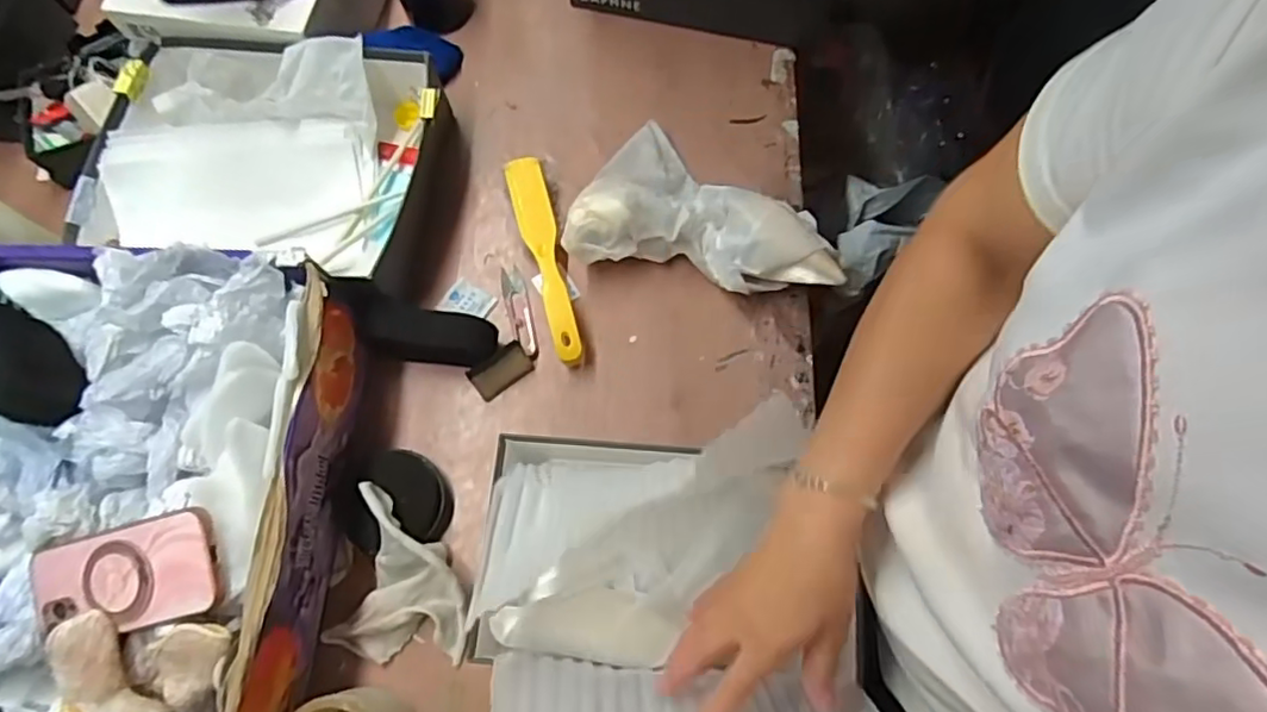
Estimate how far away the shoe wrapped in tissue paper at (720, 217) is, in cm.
70.1
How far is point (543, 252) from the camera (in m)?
0.697
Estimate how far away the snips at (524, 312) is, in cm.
71.3
